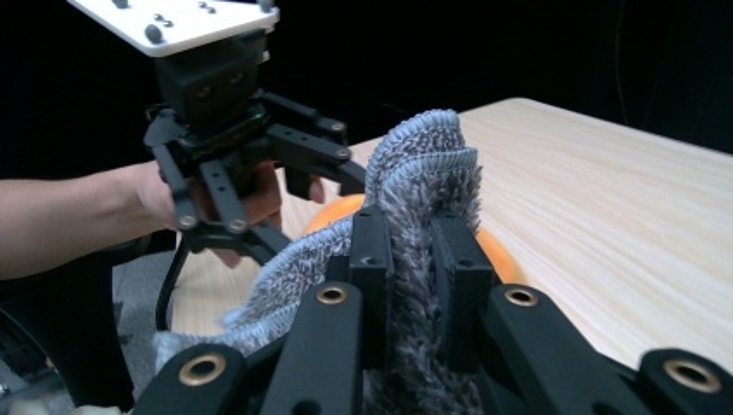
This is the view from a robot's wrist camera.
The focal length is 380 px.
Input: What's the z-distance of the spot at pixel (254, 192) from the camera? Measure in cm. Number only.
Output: 25.3
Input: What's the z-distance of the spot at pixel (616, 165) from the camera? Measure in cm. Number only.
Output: 43.6
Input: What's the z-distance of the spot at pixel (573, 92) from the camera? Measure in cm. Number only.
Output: 142.2
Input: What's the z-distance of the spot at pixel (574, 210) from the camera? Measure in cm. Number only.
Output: 37.4
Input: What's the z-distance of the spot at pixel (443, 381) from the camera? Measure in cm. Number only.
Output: 8.5
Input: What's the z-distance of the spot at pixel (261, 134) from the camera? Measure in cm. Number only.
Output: 22.2
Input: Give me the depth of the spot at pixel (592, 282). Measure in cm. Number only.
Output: 29.4
